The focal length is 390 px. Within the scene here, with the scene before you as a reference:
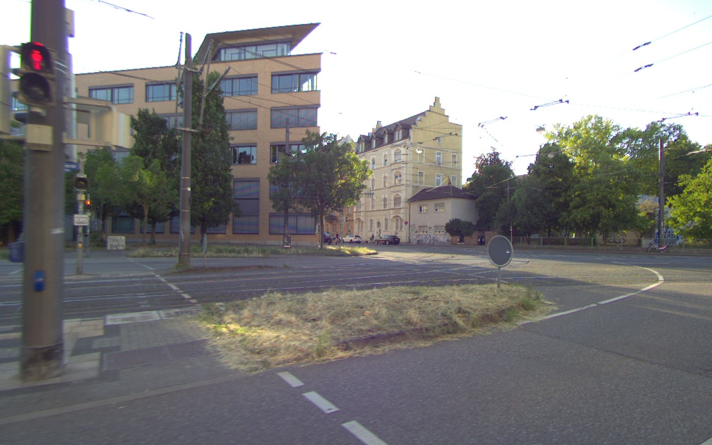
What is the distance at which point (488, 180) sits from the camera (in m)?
53.0

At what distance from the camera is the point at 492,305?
22.0 feet

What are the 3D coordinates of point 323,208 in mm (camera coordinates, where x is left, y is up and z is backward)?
(2466, 1019, -29765)

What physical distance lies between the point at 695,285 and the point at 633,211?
33196 mm

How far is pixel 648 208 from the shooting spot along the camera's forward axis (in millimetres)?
43110

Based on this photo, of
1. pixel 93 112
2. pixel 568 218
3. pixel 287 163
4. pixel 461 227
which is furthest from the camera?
pixel 461 227

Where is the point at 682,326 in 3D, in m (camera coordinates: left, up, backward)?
(-5.10, -1.56, -6.05)

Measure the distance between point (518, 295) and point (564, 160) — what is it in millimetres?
41325

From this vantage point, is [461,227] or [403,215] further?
[403,215]

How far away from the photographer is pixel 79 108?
5153 millimetres

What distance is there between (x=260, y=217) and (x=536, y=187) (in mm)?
29296

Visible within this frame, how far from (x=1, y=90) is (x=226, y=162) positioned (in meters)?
31.7

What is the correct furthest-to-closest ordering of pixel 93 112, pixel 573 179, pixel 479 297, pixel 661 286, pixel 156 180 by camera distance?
pixel 573 179 > pixel 156 180 > pixel 661 286 > pixel 479 297 > pixel 93 112

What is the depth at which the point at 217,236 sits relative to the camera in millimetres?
41369

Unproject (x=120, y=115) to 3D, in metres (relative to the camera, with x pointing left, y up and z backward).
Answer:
(2.71, 1.18, -4.52)

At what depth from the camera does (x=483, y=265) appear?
1545cm

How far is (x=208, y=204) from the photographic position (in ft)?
105

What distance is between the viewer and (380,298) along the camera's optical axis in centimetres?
682

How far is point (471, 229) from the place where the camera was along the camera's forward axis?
50.3 meters

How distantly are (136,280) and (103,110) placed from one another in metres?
7.75

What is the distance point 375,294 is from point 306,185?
2403cm

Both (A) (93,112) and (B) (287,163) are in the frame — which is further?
(B) (287,163)

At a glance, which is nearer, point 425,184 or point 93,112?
point 93,112
